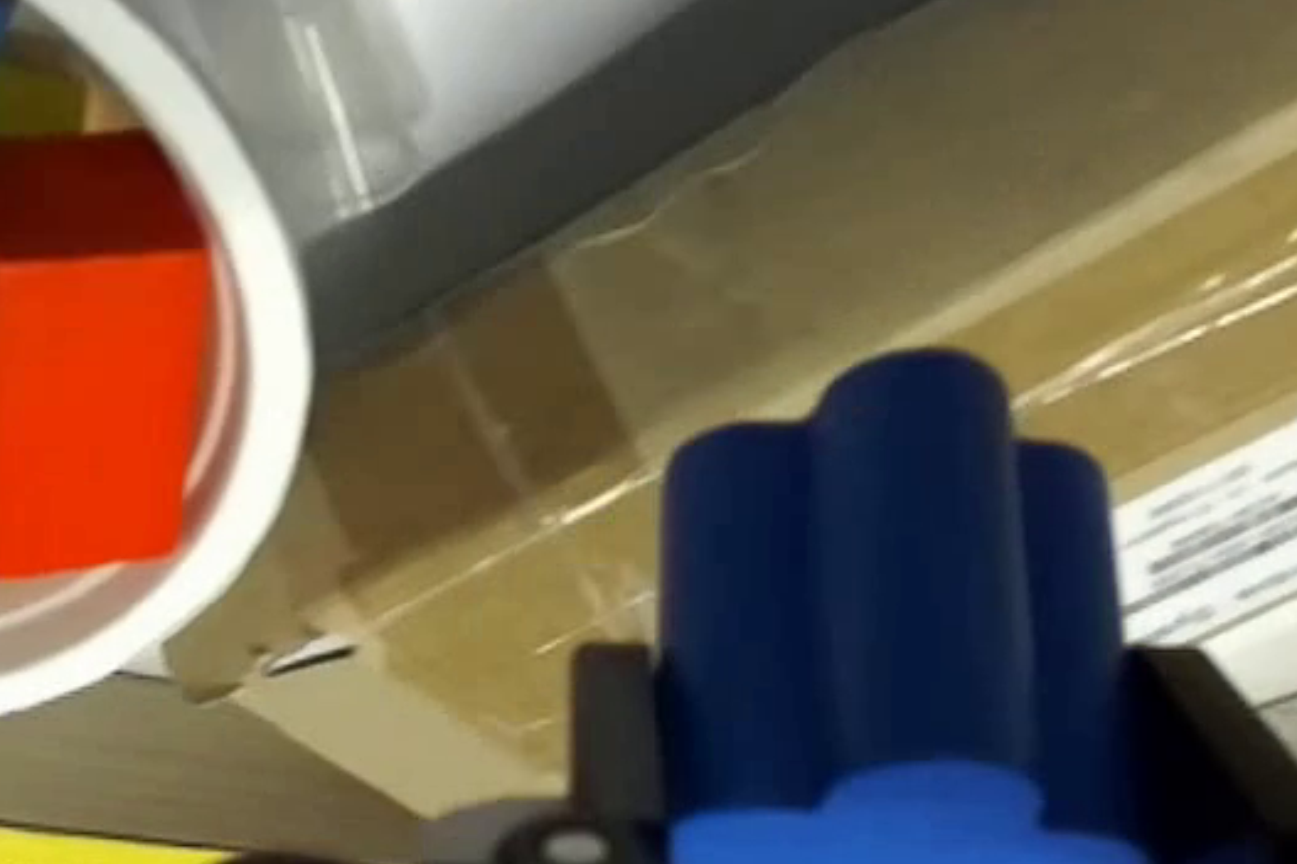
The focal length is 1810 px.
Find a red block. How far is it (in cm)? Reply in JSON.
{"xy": [82, 232], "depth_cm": 24.1}
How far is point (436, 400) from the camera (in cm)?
27.8
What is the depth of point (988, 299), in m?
0.250
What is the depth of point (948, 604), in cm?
15.3
